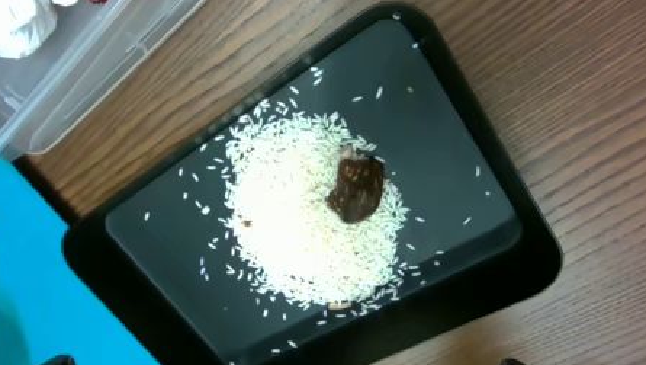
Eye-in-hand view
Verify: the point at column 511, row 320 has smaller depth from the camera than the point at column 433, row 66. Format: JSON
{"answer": false}
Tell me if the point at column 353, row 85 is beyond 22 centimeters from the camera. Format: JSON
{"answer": true}
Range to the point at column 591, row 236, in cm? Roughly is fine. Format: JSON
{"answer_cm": 31}
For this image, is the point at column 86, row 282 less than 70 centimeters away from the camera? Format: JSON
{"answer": true}
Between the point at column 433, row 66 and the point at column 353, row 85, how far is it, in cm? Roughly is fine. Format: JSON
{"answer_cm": 5}
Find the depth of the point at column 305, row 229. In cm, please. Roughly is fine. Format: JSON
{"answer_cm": 32}
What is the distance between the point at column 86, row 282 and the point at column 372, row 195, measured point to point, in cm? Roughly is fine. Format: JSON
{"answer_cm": 20}
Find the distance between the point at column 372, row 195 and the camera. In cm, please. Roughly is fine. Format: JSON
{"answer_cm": 29}
